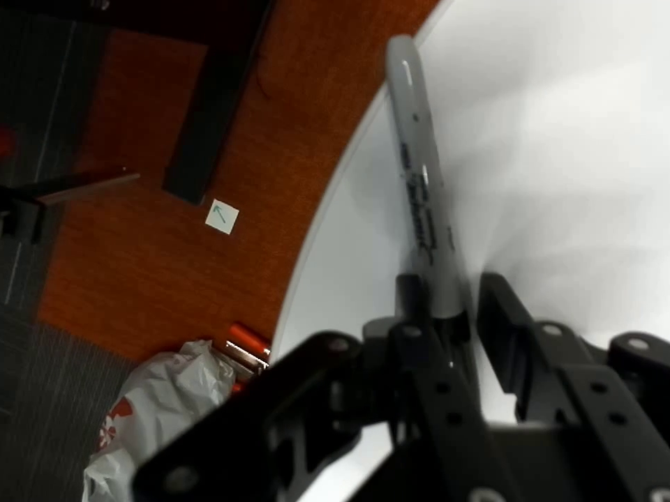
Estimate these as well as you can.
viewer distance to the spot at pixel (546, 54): 146 mm
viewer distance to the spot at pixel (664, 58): 144 mm
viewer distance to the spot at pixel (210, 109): 884 mm
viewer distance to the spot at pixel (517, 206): 161 mm
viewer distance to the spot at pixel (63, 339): 1097 mm
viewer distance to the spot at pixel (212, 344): 1044 mm
